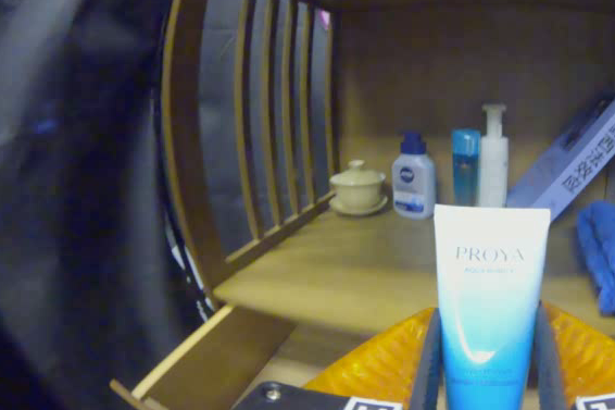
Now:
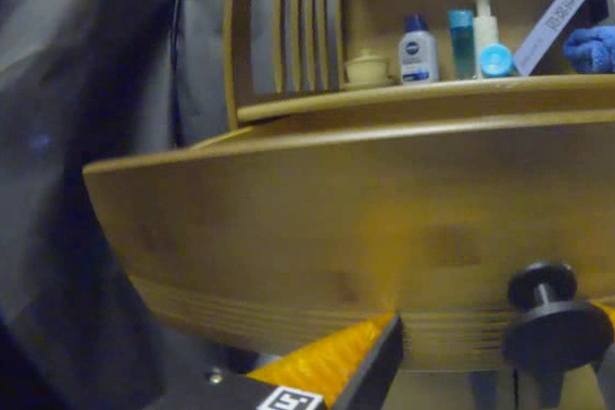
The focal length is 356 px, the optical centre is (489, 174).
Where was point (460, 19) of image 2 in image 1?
[464, 144]
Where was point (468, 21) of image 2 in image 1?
[474, 146]
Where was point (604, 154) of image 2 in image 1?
out of view
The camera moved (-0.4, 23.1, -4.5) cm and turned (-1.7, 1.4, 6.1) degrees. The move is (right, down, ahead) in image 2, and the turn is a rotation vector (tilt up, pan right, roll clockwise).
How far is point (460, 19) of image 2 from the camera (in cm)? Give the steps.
Same point in image 1: (464, 144)
Lens distortion: too large to triangulate
Depth by eye ~ 52.6 cm
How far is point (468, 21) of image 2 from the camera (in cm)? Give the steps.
Same point in image 1: (474, 146)
Lens distortion: too large to triangulate
Depth by eye ~ 53.1 cm
